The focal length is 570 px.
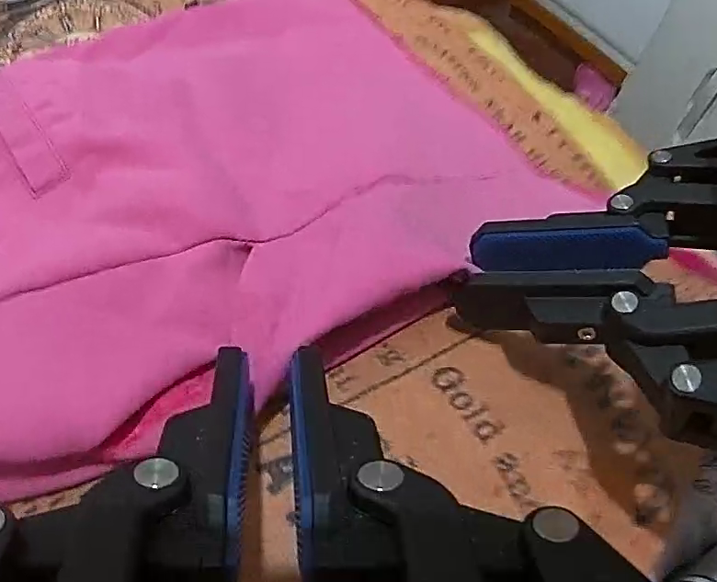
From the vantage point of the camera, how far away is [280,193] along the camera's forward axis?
20.2 centimetres

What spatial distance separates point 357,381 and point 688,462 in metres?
0.119

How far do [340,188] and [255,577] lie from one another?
0.144m

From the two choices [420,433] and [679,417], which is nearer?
[679,417]

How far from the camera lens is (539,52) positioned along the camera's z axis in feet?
4.341

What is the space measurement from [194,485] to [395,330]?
0.093 metres

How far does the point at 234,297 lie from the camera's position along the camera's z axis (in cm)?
15.7

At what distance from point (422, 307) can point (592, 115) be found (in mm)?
298

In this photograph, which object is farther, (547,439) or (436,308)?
(436,308)

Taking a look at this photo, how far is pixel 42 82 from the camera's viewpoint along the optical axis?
0.191 meters

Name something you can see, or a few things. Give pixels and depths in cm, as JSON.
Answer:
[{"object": "newspaper-print bedspread", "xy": [456, 439], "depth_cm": 14.4}]

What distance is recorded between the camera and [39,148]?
0.573 ft

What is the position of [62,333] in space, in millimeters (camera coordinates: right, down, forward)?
(-77, 13, 134)

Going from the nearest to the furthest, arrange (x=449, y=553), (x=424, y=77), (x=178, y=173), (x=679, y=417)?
(x=449, y=553) < (x=679, y=417) < (x=178, y=173) < (x=424, y=77)

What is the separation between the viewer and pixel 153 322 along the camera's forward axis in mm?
143

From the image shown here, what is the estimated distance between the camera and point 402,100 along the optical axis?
11.14 inches

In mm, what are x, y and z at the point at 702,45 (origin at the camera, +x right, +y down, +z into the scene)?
(617, -393, 782)

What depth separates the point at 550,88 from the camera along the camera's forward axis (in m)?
0.391
